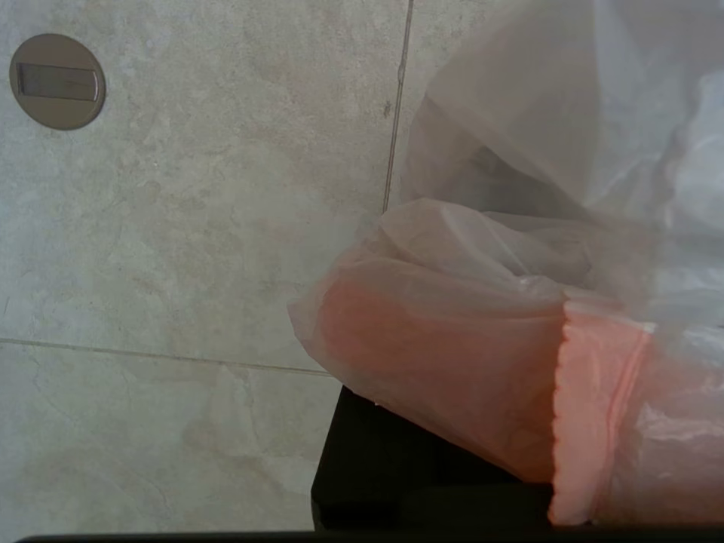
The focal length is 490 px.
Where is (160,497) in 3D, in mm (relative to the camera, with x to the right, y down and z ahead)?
(-157, 177, 393)

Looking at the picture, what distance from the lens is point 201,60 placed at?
0.34 m

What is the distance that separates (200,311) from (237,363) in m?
0.05

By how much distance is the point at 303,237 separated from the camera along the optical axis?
35.3cm

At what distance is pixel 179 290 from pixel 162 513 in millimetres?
182

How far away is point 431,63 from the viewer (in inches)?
13.28

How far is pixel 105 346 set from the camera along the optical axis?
0.37m

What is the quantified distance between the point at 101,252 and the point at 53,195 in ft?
0.16

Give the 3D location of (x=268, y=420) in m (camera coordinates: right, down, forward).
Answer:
(-0.071, 0.113, 0.377)

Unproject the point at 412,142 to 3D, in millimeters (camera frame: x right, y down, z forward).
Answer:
(36, -90, 341)

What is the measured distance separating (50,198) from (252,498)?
0.27 metres

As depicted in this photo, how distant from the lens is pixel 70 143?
1.160ft

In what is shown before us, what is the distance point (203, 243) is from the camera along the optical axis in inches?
14.05

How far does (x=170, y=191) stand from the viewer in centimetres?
35.3

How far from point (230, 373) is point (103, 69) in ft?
0.74

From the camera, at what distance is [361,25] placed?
33.5 centimetres

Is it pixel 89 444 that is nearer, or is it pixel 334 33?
pixel 334 33

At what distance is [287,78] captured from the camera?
34.1 centimetres

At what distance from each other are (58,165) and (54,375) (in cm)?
15.3
